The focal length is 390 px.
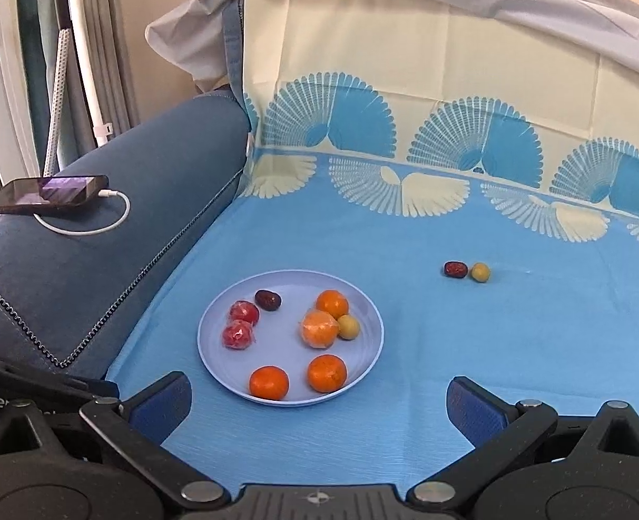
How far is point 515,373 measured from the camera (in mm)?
382

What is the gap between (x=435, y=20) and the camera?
2.045 ft

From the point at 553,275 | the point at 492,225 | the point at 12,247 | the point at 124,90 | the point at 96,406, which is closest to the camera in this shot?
the point at 96,406

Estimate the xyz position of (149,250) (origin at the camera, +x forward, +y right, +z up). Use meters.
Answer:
(0.481, -0.220, 0.014)

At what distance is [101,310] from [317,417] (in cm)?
26.0

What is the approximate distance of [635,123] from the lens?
585 mm

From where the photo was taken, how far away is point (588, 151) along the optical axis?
0.643 meters

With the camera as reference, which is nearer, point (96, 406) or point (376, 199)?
point (96, 406)

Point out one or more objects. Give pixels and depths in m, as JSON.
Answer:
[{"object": "phone", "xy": [47, 193], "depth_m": 0.379}, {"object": "dark date", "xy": [266, 300], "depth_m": 0.461}, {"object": "small yellow fruit", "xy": [348, 326], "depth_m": 0.421}, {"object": "white pole", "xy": [60, 64], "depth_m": 0.635}, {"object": "pale blue plate", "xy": [365, 348], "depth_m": 0.406}]

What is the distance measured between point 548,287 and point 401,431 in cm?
32.3

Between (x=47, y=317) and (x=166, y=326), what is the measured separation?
0.150 metres

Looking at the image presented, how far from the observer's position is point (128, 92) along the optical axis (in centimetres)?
100.2

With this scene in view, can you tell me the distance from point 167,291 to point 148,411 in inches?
16.20

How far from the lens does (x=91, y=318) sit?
1.211 feet

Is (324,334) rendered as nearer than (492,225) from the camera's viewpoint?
Yes

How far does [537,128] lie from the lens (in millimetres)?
660

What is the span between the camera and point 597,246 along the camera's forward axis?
57.0cm

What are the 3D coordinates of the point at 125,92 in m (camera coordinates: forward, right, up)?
(0.996, -0.574, 0.506)
